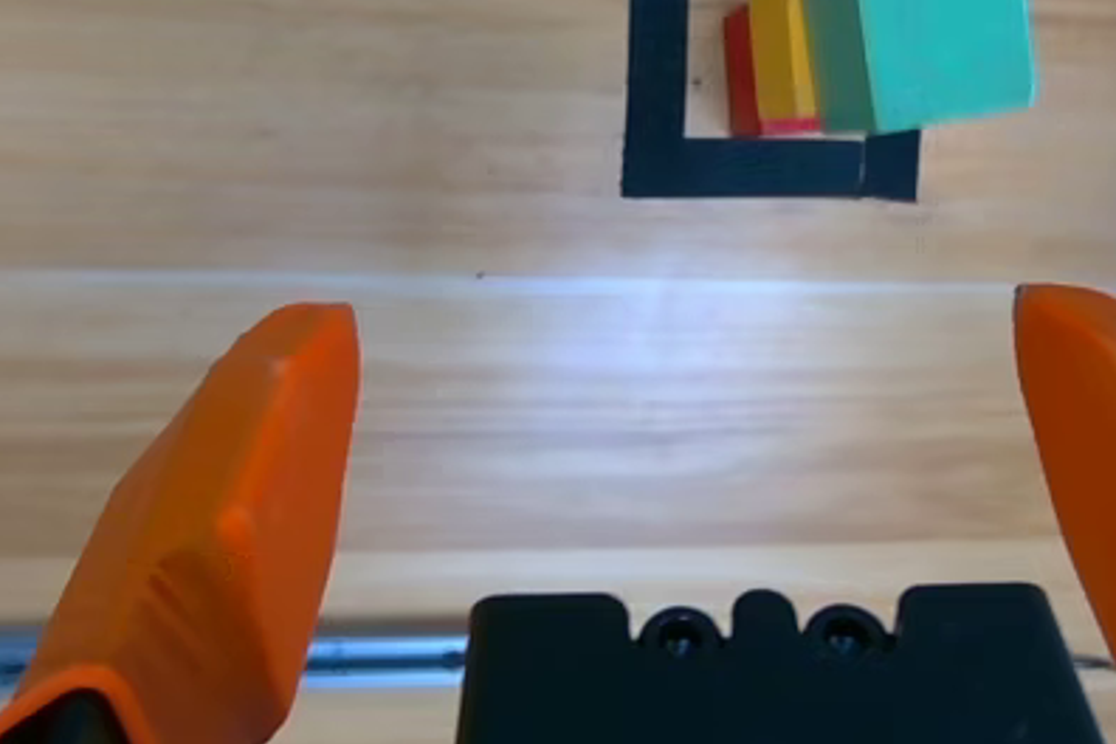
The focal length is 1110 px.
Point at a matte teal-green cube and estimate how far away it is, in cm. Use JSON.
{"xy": [945, 9], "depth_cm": 25.1}
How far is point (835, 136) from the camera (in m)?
0.37
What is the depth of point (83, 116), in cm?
33.8
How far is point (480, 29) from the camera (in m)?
0.35
